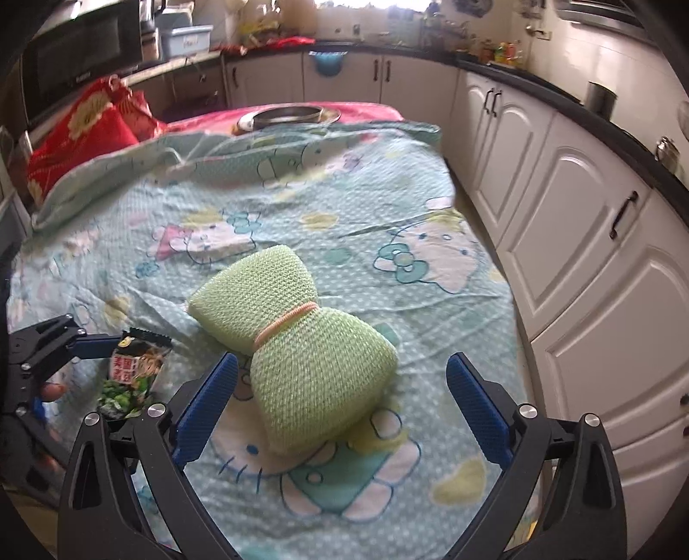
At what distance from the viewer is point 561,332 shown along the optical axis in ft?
1.69

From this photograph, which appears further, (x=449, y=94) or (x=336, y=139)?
(x=449, y=94)

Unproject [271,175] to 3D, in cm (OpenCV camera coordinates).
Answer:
(-8.4, -12.8, 28.9)

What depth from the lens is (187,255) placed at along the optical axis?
210 mm

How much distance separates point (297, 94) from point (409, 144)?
46.99 inches

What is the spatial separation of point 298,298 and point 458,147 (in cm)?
143.3

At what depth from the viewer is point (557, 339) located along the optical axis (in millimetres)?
532

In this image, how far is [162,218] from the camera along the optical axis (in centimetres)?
23.9

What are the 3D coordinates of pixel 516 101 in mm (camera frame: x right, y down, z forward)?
(619, -644, 611)

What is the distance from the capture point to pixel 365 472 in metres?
0.12

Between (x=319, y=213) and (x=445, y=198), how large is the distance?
13.7 centimetres

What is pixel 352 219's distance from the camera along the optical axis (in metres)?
0.24

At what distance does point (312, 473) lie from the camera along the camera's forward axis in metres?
0.12

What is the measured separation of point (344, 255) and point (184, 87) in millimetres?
1659

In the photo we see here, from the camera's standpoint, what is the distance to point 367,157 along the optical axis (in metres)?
0.32

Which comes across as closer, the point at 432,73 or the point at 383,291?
the point at 383,291

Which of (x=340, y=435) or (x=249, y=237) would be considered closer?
(x=340, y=435)
